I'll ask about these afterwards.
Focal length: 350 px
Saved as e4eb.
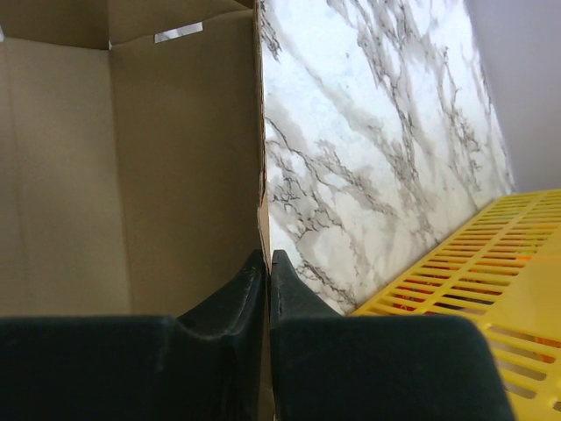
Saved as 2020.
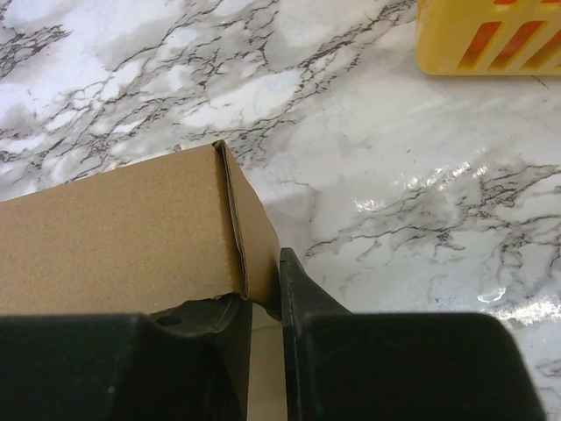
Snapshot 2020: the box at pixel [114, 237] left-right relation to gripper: left
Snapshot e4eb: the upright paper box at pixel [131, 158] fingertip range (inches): 4
